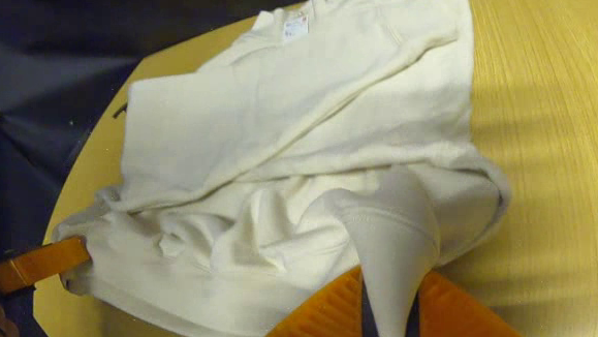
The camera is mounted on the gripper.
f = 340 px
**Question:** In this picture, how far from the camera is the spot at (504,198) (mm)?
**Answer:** 183 mm

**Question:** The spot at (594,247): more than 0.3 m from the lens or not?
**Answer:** nope

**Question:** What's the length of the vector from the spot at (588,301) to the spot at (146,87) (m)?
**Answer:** 0.510 m

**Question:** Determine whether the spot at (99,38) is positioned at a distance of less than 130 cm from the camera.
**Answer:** yep

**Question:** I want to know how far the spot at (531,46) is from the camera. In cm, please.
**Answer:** 23.3 cm

